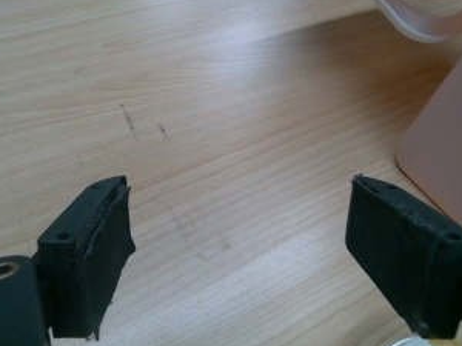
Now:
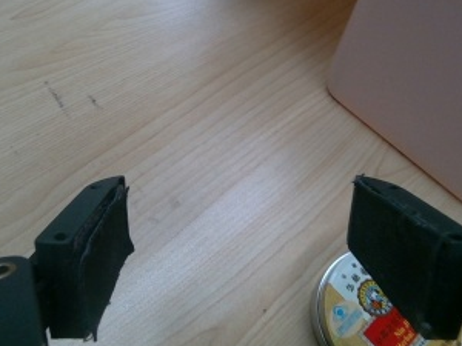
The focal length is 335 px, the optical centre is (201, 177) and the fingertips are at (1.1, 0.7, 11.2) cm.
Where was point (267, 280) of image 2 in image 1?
out of view
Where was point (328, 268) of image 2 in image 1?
out of view
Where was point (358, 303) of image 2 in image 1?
out of view
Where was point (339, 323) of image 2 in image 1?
out of view
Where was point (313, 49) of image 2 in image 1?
[385, 120]
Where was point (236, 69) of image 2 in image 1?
[304, 126]
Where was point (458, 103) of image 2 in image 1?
out of view
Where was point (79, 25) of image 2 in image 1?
[162, 61]
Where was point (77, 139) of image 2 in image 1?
[141, 162]
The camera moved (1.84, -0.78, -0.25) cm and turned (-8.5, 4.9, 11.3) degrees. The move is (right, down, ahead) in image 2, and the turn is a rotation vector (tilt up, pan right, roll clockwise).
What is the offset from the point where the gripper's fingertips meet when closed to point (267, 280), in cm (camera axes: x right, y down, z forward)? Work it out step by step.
In image 1: out of view, so can't triangulate
Depth ≈ 18.7 cm
Right of the camera = (x - centre x) * depth / focal length = (267 - 201) * 18.7 / 335 = 3.7 cm
Down from the camera = (y - centre y) * depth / focal length = (280 - 177) * 18.7 / 335 = 5.7 cm
From the fingertips = (right, down, depth) - fingertips = (3.7, 5.7, 18.7) - (1.1, 0.7, 11.2) = (2.6, 5.0, 7.5) cm
If I closed now, would that point be between the fingertips? no
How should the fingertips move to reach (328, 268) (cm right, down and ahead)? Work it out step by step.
In image 1: out of view, so can't triangulate
Depth ≈ 17.4 cm
Right of the camera = (x - centre x) * depth / focal length = (328 - 201) * 17.4 / 335 = 6.6 cm
Down from the camera = (y - centre y) * depth / focal length = (268 - 177) * 17.4 / 335 = 4.7 cm
From the fingertips = (right, down, depth) - fingertips = (6.6, 4.7, 17.4) - (1.1, 0.7, 11.2) = (5.5, 4.0, 6.2) cm
If I closed now, would that point be between the fingertips? no
